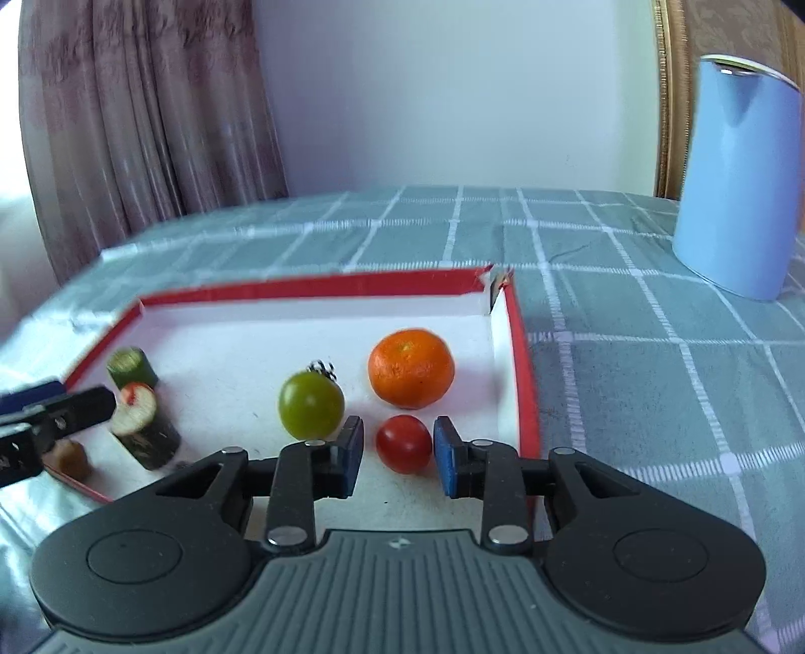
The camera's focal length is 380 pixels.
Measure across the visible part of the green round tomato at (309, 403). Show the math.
True span ≈ 3.5 cm
Edges: (278, 415), (342, 391)
Span in pixels = sqrt((342 - 278)^2 + (415 - 391)^2) = 68 px
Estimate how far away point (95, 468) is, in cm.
17.3
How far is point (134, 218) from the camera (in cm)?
79.5
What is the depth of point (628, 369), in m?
0.202
